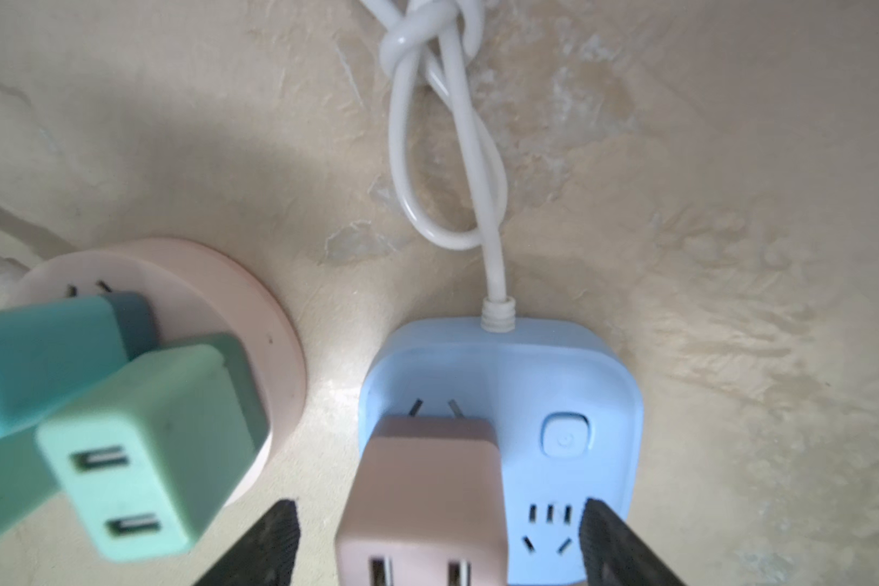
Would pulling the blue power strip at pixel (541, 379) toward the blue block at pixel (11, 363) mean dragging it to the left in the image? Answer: yes
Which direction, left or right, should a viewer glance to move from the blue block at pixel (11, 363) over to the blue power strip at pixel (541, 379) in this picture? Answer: right
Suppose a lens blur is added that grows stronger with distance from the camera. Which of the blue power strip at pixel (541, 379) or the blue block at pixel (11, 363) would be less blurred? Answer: the blue block
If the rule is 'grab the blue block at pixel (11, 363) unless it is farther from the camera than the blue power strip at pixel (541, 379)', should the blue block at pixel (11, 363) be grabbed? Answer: yes
